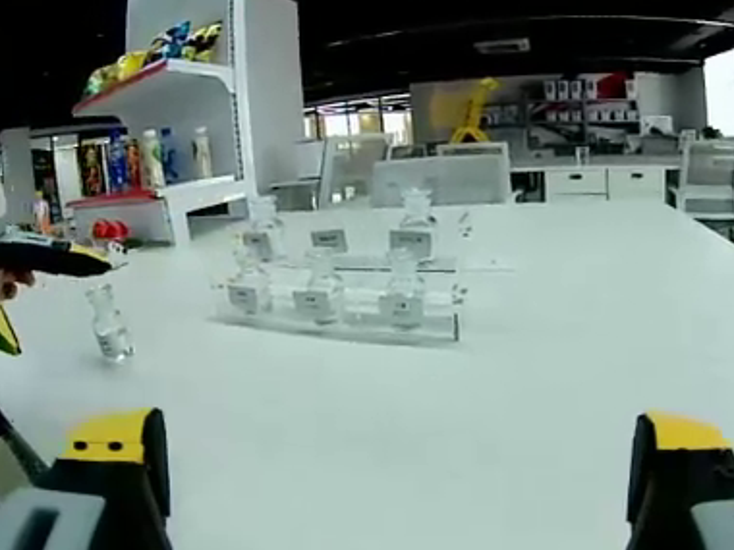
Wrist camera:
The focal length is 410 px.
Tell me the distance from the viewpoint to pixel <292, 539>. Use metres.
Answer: 0.212 m
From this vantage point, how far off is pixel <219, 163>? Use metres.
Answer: 1.327 m
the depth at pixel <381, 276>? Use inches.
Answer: 18.9 in
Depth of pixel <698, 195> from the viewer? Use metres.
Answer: 1.857 m
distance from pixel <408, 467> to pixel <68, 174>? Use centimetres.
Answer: 872.4 cm
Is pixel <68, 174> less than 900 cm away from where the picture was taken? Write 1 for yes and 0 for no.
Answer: 1
